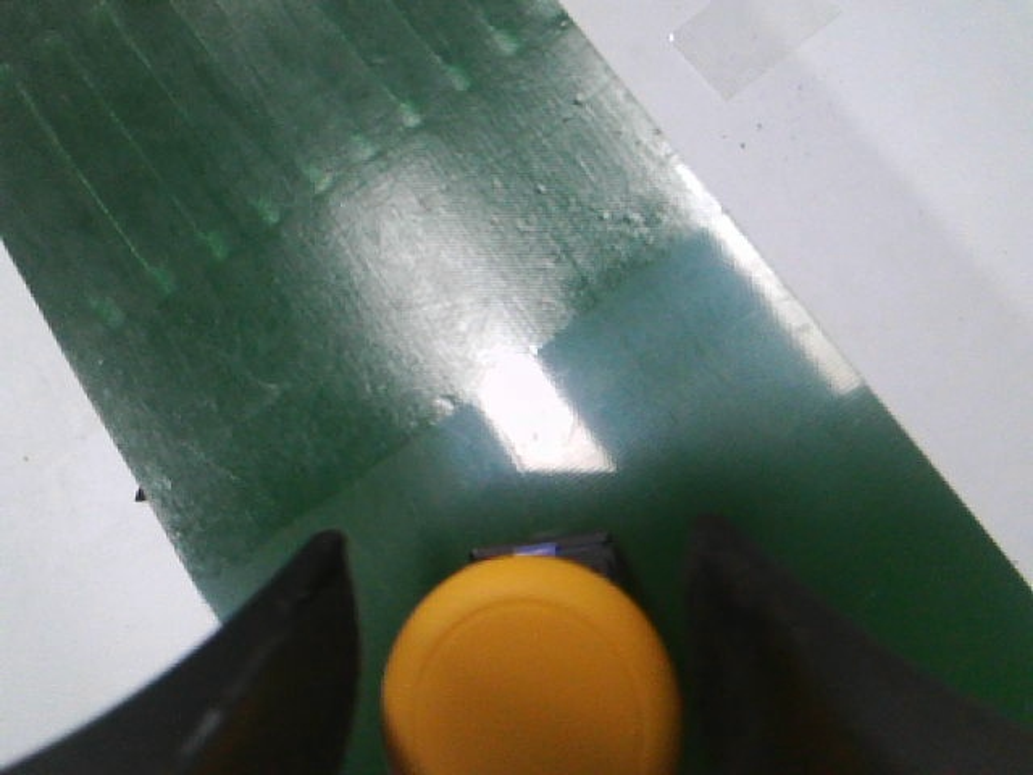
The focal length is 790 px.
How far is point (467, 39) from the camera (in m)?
0.197
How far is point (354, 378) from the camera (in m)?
0.185
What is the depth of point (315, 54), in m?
0.201
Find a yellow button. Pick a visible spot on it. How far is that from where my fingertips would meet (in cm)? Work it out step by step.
Where the fingertips would meet: at (531, 587), depth ≈ 11.7 cm
Yellow button: at (528, 669), depth ≈ 11.2 cm
Forward = object depth - fingertip depth = 11.2 - 11.7 = -0.5 cm
Right of the fingertips ≈ -0.1 cm
Down from the fingertips ≈ 1.0 cm
Distance = √(forward² + right² + down²) = √((-0.5)² + (-0.1)² + 1.0²) = 1.1 cm
